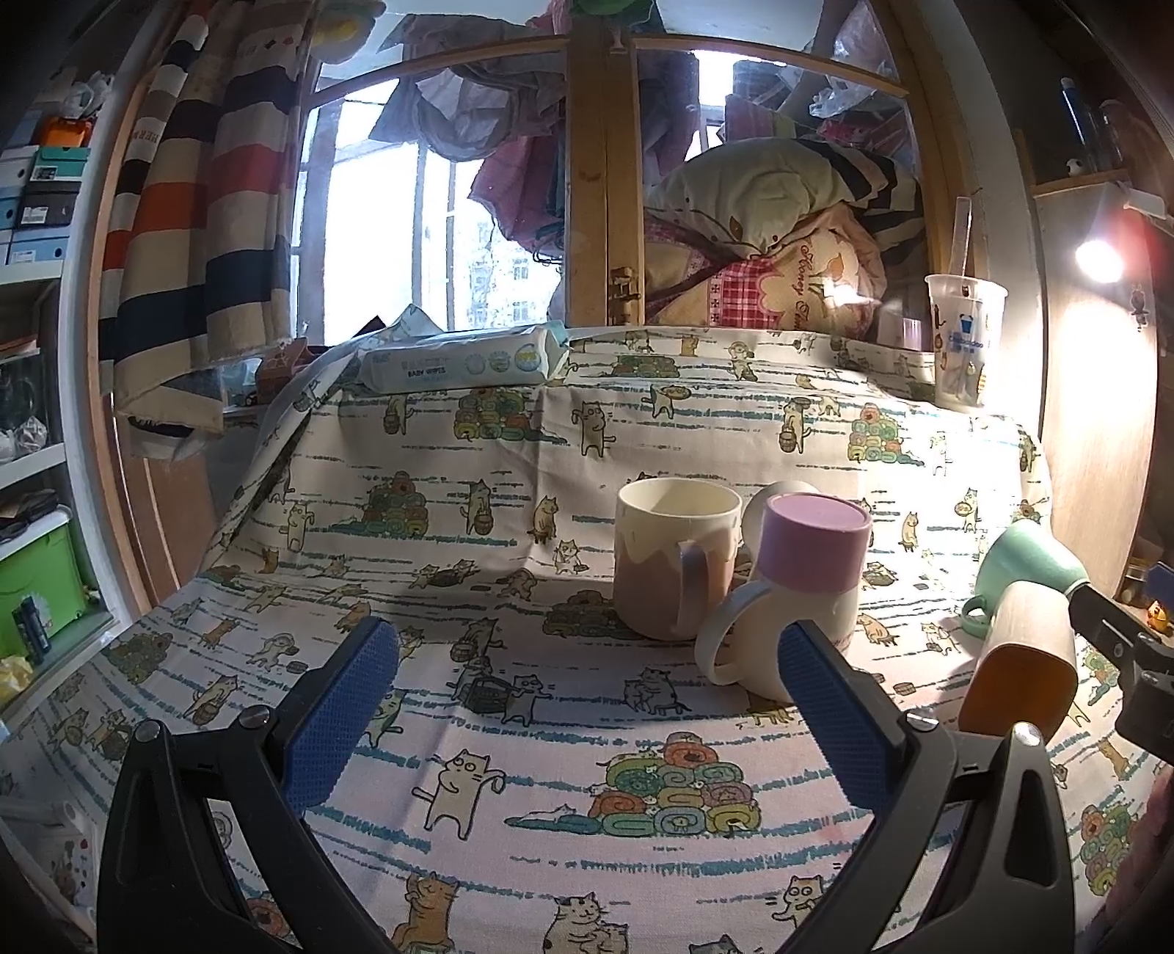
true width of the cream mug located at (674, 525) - 76 millimetres.
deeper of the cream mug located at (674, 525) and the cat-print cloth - The cream mug.
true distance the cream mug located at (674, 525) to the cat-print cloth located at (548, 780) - 154 millimetres.
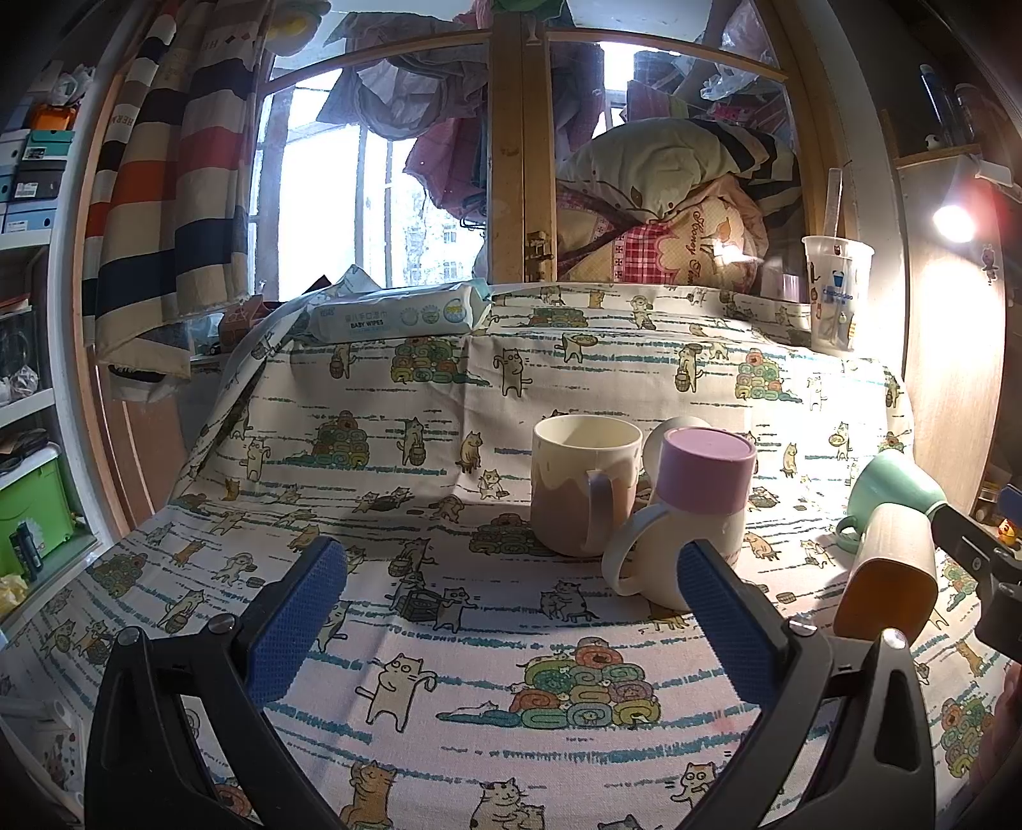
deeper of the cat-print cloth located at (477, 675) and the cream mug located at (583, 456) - The cream mug.
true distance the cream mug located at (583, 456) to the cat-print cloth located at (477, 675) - 151 millimetres.
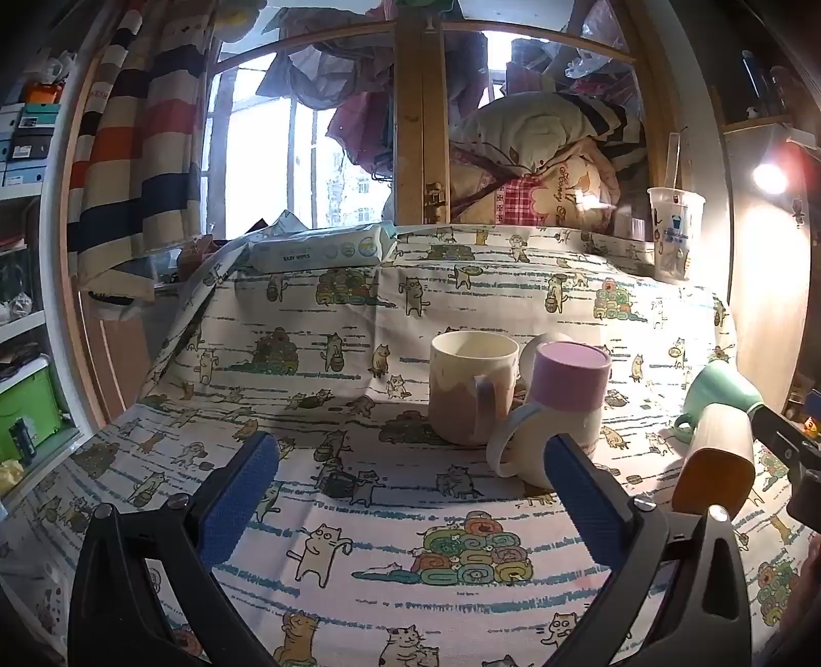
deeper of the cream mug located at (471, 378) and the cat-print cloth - The cream mug.
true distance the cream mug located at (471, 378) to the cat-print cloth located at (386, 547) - 147 millimetres.
